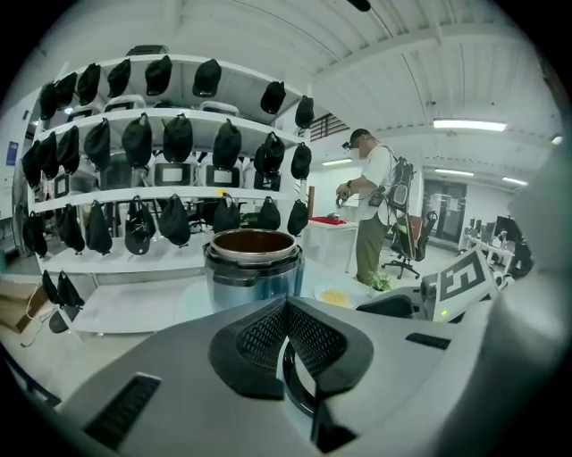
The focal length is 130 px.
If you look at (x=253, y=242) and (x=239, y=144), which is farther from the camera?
(x=239, y=144)

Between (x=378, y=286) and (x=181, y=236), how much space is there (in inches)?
34.42

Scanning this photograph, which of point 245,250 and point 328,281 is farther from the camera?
point 328,281

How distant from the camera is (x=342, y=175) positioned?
4.003m

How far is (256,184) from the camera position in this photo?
96.8cm

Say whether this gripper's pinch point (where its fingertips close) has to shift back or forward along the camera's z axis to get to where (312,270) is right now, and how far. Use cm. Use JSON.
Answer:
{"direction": "forward", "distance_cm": 53.1}

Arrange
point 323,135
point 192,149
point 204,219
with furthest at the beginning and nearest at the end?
1. point 323,135
2. point 204,219
3. point 192,149

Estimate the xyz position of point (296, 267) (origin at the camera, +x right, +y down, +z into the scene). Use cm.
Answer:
(2.4, 8.0, 28.5)

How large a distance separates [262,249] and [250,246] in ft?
0.128

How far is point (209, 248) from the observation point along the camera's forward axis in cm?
27.2

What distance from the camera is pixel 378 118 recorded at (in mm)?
1943

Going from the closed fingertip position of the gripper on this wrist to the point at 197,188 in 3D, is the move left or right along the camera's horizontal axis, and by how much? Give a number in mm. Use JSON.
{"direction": "left", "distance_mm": 457}

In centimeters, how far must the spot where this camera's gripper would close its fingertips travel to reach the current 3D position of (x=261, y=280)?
14.2

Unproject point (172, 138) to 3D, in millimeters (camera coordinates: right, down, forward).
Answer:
(-499, -410, 428)

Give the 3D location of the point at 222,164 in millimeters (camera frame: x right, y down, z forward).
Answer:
(-330, -352, 641)

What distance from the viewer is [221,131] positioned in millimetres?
540

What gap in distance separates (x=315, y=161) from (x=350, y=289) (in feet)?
17.312

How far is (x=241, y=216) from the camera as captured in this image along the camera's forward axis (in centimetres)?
102.9

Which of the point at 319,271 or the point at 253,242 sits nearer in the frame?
the point at 253,242

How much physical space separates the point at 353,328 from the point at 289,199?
3.026 ft

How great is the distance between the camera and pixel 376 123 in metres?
2.137

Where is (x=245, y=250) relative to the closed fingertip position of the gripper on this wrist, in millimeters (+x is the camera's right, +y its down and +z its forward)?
(-137, 11, 317)

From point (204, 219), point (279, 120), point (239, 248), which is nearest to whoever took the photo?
point (239, 248)

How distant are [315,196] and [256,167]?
434.5 centimetres

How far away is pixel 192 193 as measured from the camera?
600mm

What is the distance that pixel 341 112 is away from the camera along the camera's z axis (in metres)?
1.886

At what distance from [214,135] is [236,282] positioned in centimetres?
101.4
